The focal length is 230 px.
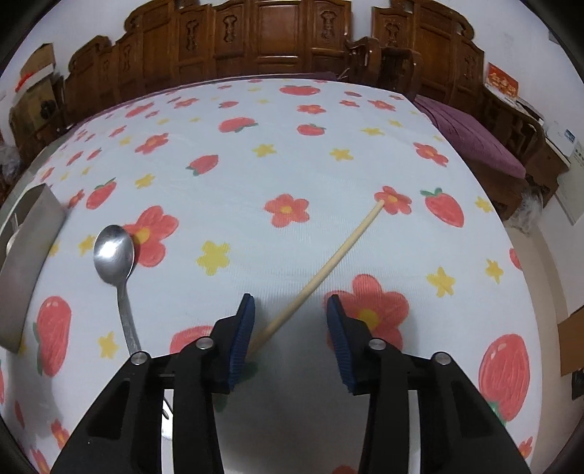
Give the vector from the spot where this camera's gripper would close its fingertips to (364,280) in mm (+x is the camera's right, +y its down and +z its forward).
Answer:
(46, -14, 10)

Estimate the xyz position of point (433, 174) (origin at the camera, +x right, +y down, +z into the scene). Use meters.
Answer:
(0.162, -0.081, 0.211)

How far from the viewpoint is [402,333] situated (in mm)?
117

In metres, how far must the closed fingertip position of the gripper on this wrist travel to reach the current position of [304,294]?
0.011

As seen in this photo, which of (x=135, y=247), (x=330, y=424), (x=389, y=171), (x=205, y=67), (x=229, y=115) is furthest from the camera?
(x=205, y=67)

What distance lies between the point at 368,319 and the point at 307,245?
2.52 inches

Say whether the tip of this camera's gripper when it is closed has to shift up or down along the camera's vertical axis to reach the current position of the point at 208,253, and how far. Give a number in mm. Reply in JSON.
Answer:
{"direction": "up", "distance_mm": 31}

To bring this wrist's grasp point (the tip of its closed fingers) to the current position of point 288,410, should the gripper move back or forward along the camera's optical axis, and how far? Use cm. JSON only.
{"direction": "back", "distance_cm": 3.5}

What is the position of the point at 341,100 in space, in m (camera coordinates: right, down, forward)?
(0.090, -0.259, 0.332)

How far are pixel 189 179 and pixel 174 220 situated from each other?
2.11 inches

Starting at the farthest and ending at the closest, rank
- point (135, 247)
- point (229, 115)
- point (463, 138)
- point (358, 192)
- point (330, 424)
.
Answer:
point (463, 138)
point (229, 115)
point (358, 192)
point (135, 247)
point (330, 424)

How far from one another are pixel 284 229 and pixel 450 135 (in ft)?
2.279

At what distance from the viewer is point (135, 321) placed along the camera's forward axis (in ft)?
0.387

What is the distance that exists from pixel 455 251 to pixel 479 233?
0.166 ft

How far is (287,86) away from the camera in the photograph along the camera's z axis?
377 mm

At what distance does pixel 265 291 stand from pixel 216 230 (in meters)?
0.061

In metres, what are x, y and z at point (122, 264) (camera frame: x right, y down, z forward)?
(-0.124, 0.013, 0.131)

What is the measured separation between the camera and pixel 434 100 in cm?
77.4

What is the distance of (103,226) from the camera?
0.164 m

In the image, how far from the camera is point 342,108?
0.305 meters

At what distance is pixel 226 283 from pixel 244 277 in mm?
12

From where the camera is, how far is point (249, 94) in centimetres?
34.6

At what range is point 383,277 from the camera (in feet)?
0.459

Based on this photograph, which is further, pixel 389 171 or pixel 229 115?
pixel 229 115

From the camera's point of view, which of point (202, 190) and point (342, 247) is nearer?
point (342, 247)

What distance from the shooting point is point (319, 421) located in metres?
0.091

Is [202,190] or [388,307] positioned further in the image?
[202,190]
